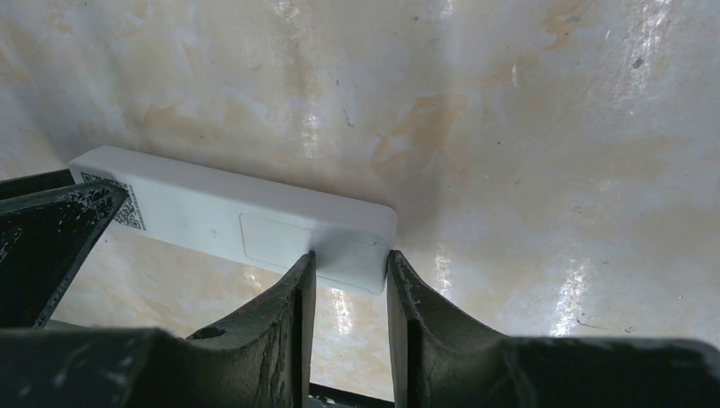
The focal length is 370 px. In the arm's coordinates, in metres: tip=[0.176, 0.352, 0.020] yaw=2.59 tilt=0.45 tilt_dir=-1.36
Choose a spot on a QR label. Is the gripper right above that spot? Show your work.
QR label: at (128, 216)
Spot straight below the gripper: (350, 257)
Offset right in the picture ~ -0.107 m
Offset up in the picture ~ 0.001 m
Picture right, in the arm's axes = (cos(yaw), sin(yaw)) = (cos(2.59), sin(2.59)) = (-0.852, 0.524)
Picture up, in the arm's axes = (-sin(yaw), cos(yaw)) = (-0.524, -0.852)
Move = offset right * picture right + offset up * picture up = -0.107 * (-0.852, 0.524) + 0.001 * (-0.524, -0.852) = (0.091, -0.057) m
Target = tip + move = (0.176, 0.352) + (0.091, -0.057) = (0.267, 0.295) m
Length of the move = sqrt(0.091**2 + (-0.057)**2) = 0.107 m
Lined up (within 0.02 m)? 0.107 >= 0.02, so no
